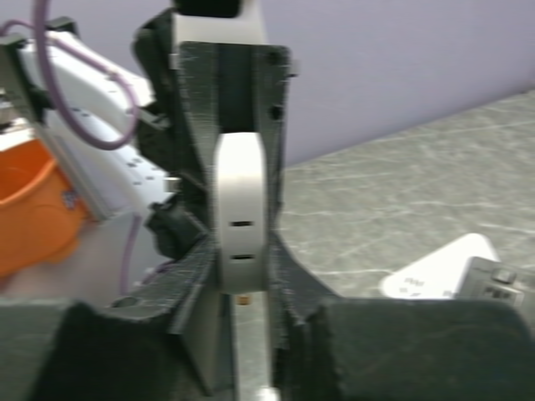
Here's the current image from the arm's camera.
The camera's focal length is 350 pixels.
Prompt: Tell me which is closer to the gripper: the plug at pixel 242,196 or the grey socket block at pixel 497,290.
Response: The plug

